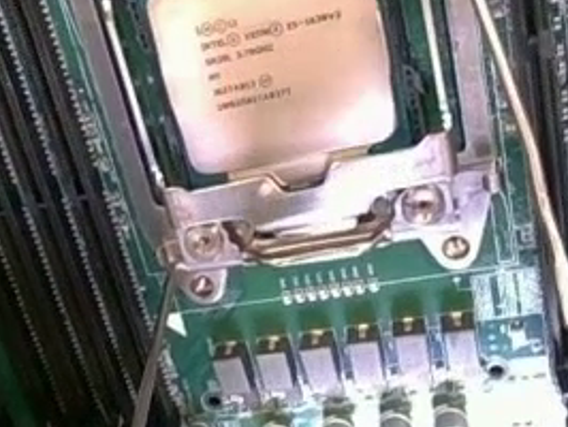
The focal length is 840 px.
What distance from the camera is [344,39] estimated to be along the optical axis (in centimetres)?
16.3

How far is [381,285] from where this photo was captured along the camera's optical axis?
190mm

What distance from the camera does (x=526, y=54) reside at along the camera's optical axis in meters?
0.165

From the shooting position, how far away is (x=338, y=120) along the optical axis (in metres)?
0.169

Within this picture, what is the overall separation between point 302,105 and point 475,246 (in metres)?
0.048

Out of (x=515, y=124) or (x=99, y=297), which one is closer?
(x=515, y=124)

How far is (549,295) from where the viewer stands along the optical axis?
183 millimetres

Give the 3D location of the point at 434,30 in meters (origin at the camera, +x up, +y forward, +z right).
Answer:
(0.033, 0.161, 0.027)

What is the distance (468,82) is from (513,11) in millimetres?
15

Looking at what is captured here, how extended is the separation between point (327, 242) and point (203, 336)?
4.1 cm

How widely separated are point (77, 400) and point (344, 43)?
0.366ft

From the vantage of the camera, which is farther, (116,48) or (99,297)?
(99,297)

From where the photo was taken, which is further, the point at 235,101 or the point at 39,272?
the point at 39,272

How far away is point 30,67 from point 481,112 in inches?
3.65

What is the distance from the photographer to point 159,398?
202mm

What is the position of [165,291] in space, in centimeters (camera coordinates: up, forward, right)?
(-1.7, 18.2, -2.6)

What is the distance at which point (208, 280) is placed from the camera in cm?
19.5

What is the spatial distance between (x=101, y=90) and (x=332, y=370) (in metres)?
0.081

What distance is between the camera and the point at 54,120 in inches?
7.08

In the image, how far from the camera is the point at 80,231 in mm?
193

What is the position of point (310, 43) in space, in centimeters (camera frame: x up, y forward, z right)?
(3.2, 16.3, 0.5)
